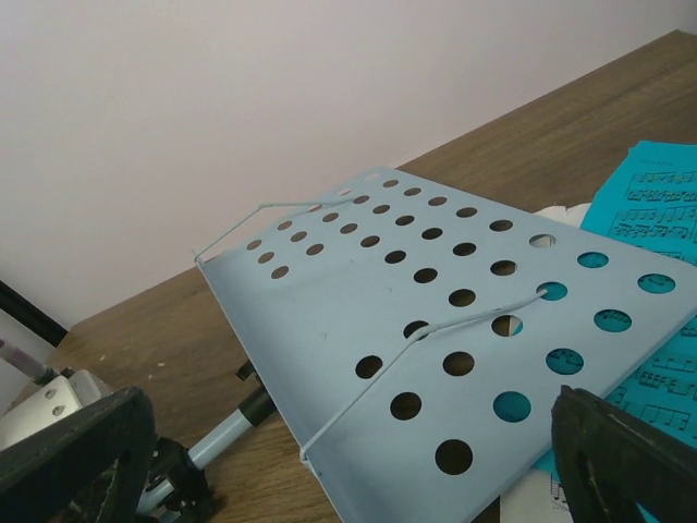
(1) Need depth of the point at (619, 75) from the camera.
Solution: Roughly 49.7 cm from the viewpoint.
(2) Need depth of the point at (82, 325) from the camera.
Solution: Roughly 84.4 cm from the viewpoint.
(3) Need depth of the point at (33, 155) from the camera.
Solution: Roughly 64.7 cm from the viewpoint.
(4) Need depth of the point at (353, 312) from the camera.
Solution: Roughly 35.9 cm from the viewpoint.
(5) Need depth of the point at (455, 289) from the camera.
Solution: Roughly 33.5 cm from the viewpoint.
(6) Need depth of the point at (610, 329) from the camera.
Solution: Roughly 26.0 cm from the viewpoint.
